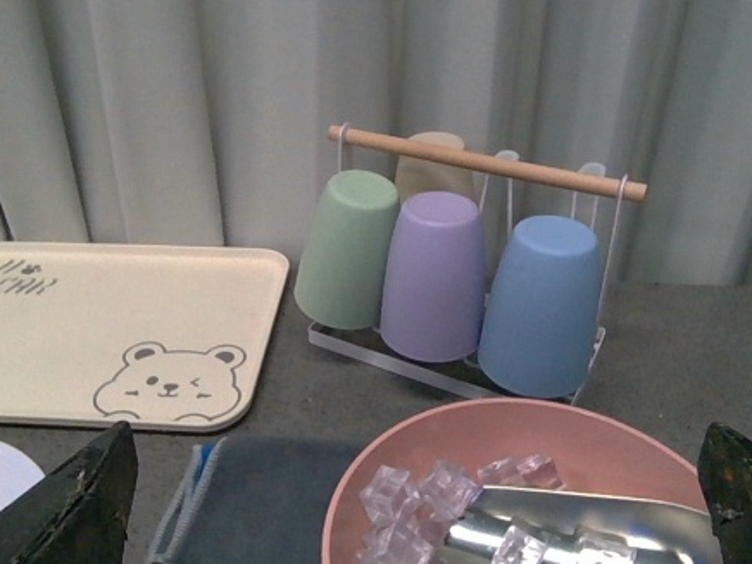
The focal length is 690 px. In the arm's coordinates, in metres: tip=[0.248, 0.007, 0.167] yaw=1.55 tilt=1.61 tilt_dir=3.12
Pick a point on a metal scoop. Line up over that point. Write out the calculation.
Metal scoop: pixel (623, 554)
Going straight down, the gripper lands: below the picture
Offset right in the picture ≈ 0.112 m
Offset up in the picture ≈ 0.139 m
Picture right, in the arm's axes = (cos(yaw), sin(yaw)) = (cos(1.55), sin(1.55)) = (0.021, 1.000)
Picture up, in the arm's axes = (-sin(yaw), cos(yaw)) = (-1.000, 0.021)
Move = offset right × picture right + offset up × picture up = 0.112 × (0.021, 1.000) + 0.139 × (-1.000, 0.021) = (-0.137, 0.115) m
New position = tip + move = (0.248, 0.007) + (-0.137, 0.115) = (0.111, 0.122) m
Length of the move = √((-0.137)² + 0.115²) = 0.179 m
Lined up before the move (within 0.02 m)? 0.179 ≥ 0.02, so no
